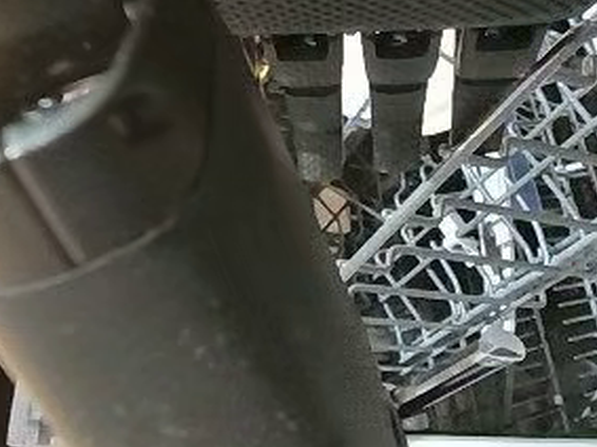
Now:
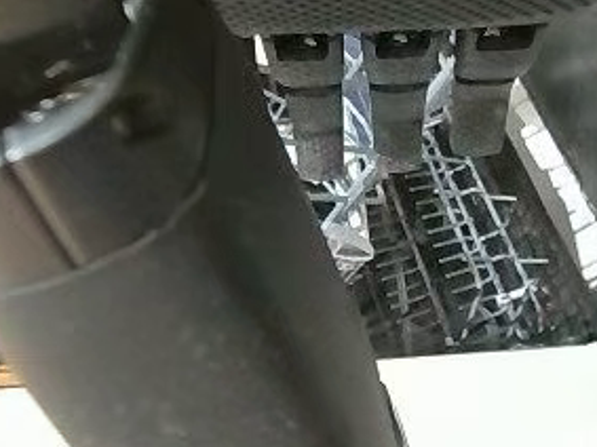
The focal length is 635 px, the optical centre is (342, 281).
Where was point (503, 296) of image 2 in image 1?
out of view
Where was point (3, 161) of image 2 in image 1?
on the gripper
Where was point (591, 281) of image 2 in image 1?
out of view
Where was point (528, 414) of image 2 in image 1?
out of view
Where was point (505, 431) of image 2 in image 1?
out of view
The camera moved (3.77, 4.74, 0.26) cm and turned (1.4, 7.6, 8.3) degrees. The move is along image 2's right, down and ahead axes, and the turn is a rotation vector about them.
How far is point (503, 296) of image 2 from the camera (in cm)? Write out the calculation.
In image 1: out of view, so can't triangulate
Depth by eye ≈ 59.9 cm
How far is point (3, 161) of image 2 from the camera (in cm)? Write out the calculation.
In image 1: it moves with the camera, so can't triangulate
Depth by eye ≈ 4.9 cm
